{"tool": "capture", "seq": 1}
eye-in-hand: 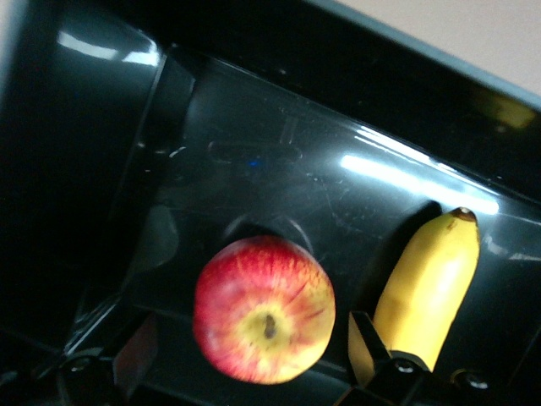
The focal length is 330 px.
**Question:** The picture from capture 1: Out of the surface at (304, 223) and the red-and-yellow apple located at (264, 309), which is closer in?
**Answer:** red-and-yellow apple located at (264, 309)

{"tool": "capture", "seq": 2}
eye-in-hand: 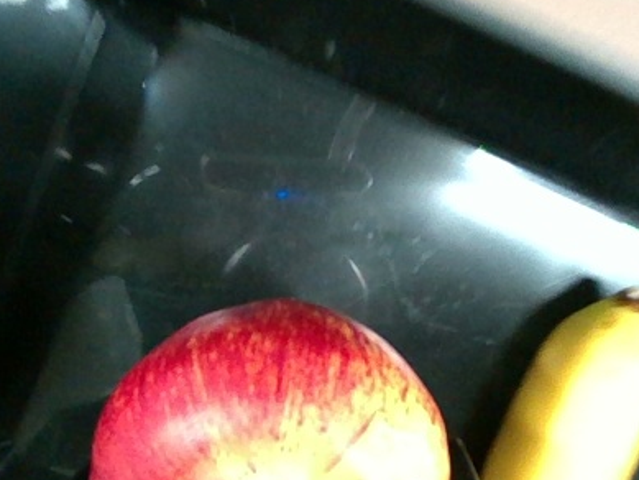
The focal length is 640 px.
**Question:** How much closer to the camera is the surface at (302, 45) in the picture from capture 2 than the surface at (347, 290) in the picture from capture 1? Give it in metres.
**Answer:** 0.032

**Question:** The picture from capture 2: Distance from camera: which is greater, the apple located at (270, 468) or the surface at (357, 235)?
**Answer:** surface at (357, 235)

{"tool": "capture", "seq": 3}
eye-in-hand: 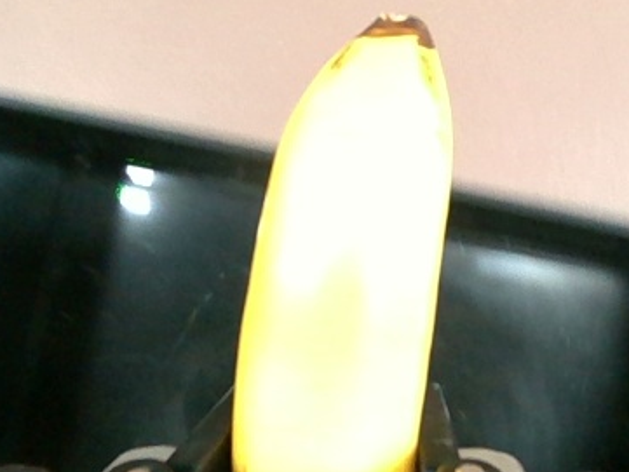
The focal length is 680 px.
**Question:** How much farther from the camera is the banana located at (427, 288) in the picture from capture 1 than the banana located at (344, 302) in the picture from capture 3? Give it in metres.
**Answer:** 0.065

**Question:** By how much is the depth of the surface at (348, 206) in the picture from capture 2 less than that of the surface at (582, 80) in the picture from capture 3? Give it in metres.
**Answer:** 0.104

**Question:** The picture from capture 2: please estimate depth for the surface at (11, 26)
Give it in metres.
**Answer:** 0.169

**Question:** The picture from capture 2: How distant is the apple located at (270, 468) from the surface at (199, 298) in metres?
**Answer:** 0.119

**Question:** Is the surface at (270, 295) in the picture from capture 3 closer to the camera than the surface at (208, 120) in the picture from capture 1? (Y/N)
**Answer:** Y

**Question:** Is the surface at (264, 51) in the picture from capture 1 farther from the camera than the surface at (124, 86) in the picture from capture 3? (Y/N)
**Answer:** N

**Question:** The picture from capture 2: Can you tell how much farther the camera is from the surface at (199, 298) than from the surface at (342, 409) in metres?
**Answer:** 0.111

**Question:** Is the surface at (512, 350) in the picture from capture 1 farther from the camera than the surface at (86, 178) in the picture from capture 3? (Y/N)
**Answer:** N

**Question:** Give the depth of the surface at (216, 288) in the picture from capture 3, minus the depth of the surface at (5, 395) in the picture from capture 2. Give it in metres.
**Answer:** 0.110

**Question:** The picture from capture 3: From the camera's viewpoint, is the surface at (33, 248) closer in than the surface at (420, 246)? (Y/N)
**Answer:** N

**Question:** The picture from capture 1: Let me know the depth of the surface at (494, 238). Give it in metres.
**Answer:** 0.219

